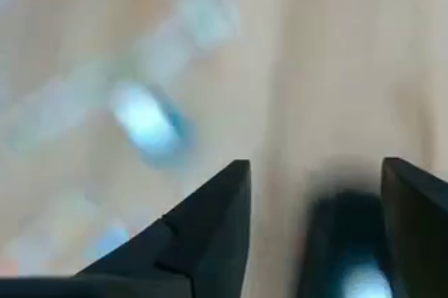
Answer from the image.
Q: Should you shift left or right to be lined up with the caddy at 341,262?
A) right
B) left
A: A
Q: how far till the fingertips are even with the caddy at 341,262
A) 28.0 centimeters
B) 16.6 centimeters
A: B
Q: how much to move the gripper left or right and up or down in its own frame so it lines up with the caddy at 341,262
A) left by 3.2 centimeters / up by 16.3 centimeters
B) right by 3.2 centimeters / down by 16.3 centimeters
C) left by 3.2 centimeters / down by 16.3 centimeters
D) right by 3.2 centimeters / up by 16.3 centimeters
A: B
